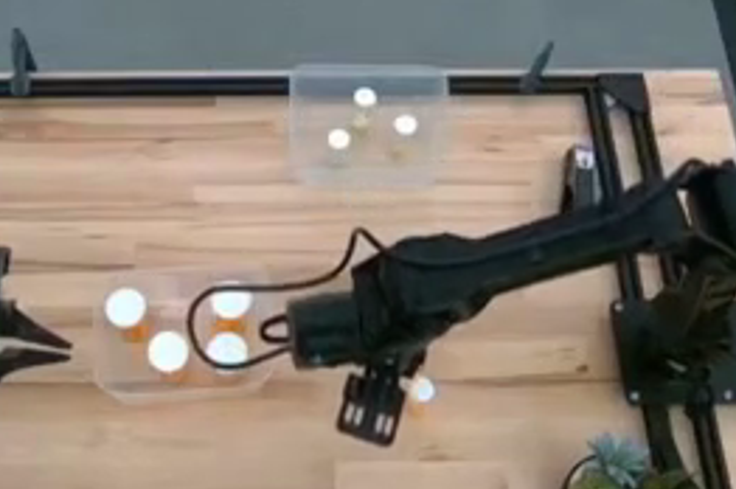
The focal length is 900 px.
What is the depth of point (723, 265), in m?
0.666
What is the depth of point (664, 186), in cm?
66.5
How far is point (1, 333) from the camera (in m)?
0.863
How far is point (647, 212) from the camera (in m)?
0.658
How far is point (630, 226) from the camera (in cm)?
66.1
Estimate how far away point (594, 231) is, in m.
0.671
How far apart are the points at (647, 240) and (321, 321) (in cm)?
26.0
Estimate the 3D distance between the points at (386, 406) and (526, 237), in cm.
23.8
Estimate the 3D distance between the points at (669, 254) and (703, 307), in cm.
19.9
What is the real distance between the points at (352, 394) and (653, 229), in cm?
32.0
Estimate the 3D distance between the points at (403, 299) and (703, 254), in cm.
22.4
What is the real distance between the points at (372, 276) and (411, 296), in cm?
6.3
